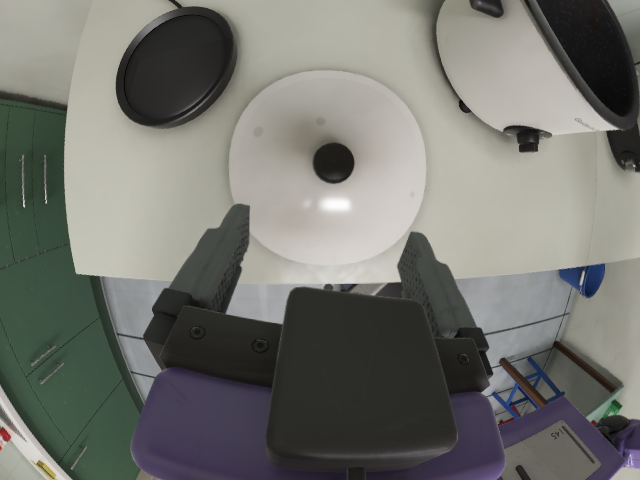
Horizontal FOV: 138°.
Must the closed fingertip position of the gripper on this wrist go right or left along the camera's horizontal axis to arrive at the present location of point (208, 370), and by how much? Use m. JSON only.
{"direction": "left", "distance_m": 0.032}

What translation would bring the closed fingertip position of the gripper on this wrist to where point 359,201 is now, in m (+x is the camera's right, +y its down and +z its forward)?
(0.038, -0.041, 0.131)

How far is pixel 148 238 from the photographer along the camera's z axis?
31.9 cm

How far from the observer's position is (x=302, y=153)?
0.898 ft

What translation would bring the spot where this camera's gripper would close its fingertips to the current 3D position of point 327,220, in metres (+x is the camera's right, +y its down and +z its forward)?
(0.003, -0.020, 0.137)

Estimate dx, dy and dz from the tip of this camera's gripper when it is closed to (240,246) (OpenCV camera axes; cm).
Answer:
(-4.7, 0.5, -2.1)

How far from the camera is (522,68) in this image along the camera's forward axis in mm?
157

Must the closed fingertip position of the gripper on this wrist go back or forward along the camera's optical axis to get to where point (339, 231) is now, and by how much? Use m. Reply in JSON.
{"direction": "forward", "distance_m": 0.145}

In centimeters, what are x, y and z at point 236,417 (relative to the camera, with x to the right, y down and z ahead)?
(-1.8, 3.9, 4.7)

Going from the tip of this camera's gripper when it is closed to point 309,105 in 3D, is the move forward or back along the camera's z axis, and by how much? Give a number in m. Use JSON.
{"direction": "forward", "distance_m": 0.111}

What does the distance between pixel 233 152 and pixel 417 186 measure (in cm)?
22.5

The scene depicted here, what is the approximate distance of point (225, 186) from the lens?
1.016 ft

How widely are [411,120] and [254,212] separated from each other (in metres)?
0.220

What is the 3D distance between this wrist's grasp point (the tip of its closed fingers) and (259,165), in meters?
0.167

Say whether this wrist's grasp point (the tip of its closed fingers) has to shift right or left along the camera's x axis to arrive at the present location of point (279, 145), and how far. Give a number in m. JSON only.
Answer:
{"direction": "left", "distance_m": 0.049}

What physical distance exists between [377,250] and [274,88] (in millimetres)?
233

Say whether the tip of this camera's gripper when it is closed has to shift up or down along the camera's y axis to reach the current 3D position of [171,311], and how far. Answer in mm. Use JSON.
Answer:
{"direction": "down", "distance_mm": 25}

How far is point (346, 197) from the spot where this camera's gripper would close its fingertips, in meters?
0.138

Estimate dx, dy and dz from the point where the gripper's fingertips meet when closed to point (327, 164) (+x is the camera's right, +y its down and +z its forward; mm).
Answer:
(2, -71, 90)

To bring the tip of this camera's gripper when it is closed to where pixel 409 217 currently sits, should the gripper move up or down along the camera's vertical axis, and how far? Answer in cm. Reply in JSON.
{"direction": "up", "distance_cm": 2.6}
